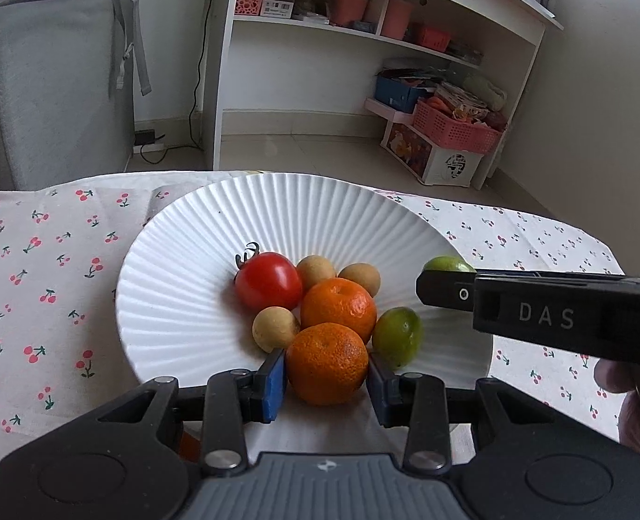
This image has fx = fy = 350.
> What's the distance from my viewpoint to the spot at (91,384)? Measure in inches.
6.1 in
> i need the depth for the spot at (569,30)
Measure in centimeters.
74.6 cm
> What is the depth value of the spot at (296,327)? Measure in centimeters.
18.0 cm
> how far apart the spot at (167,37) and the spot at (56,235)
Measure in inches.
36.6 in
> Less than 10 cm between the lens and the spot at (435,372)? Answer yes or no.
no
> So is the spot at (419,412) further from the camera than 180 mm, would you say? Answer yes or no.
no
